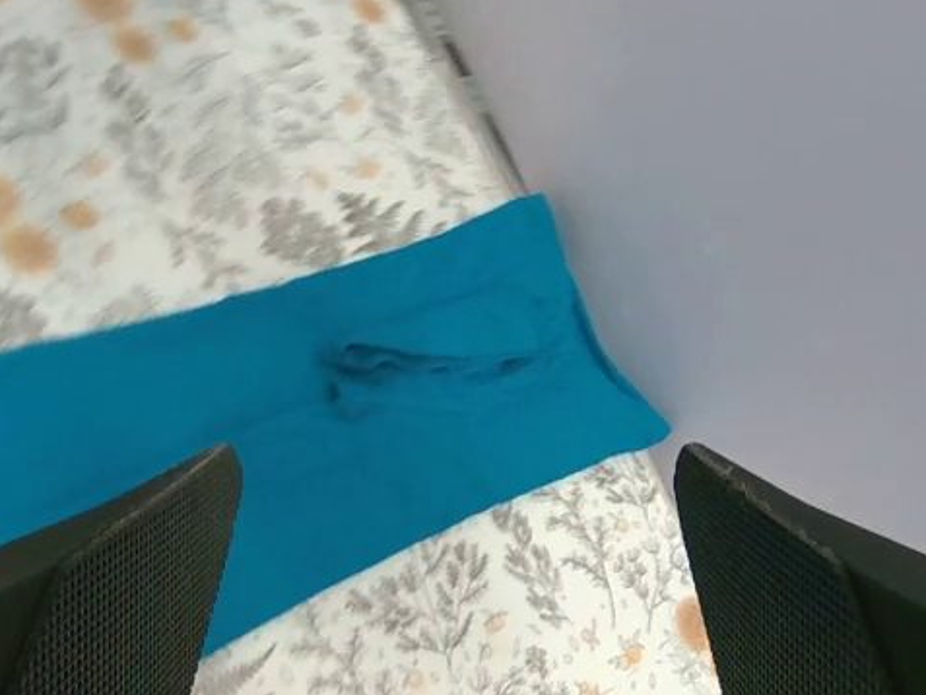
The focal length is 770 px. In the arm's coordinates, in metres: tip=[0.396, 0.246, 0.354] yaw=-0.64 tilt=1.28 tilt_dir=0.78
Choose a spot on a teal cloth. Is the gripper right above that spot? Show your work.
Teal cloth: pixel (395, 393)
Where the gripper would land: (191, 590)
Offset right in the image ~ 0.117 m
Offset up in the image ~ 0.136 m
Image right, in the arm's axes = (cos(yaw), sin(yaw)) = (cos(-0.64), sin(-0.64)) = (0.802, -0.597)
Image up, in the arm's axes = (-sin(yaw), cos(yaw)) = (0.597, 0.802)
Move = offset right * image right + offset up * image up = 0.117 * (0.802, -0.597) + 0.136 * (0.597, 0.802) = (0.175, 0.039) m
New position = tip + move = (0.396, 0.246) + (0.175, 0.039) = (0.571, 0.285) m
Length of the move = sqrt(0.175**2 + 0.039**2) = 0.179 m
Lined up (within 0.02 m)? 0.179 >= 0.02, so no
